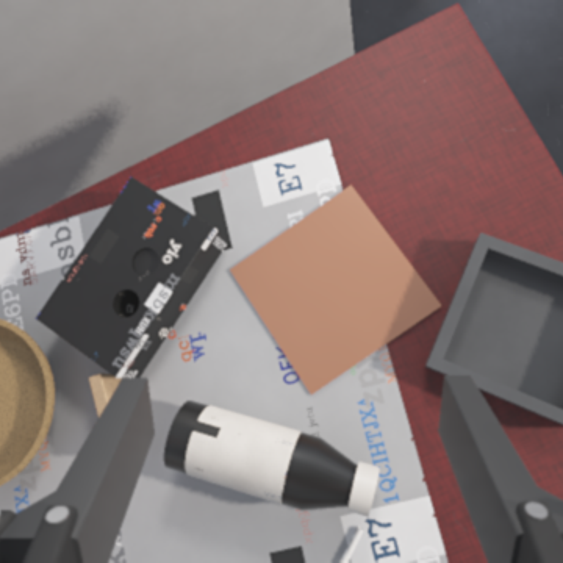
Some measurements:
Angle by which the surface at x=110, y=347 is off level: 0 deg
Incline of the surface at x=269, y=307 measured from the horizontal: 0 deg
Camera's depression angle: 75 deg
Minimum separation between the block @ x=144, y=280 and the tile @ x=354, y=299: 1.3 centimeters
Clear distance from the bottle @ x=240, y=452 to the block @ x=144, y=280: 4.7 centimeters
